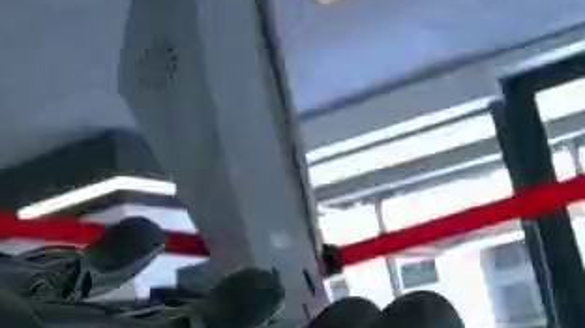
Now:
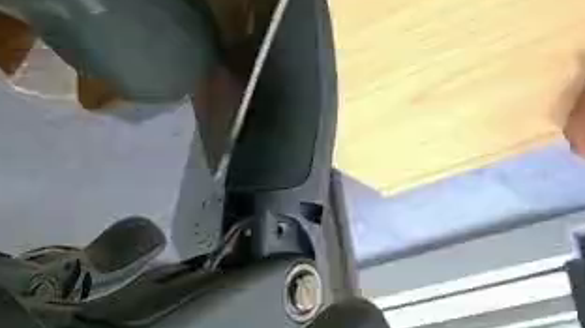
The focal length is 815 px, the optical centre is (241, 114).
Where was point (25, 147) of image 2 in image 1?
out of view
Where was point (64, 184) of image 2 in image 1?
[2, 53]
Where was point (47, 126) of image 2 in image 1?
out of view
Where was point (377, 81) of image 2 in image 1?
out of view
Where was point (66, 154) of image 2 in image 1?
[2, 22]
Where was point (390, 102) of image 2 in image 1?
out of view
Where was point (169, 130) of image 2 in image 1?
out of view
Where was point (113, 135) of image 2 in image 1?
out of view
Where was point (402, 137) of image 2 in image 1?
out of view
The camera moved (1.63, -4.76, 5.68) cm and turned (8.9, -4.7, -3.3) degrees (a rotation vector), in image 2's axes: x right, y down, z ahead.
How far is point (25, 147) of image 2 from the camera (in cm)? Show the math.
Same point in image 1: out of view, so can't triangulate
Estimated depth ≈ 225.0 cm
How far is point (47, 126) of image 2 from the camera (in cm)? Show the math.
Same point in image 1: out of view, so can't triangulate
Estimated depth ≈ 215.3 cm
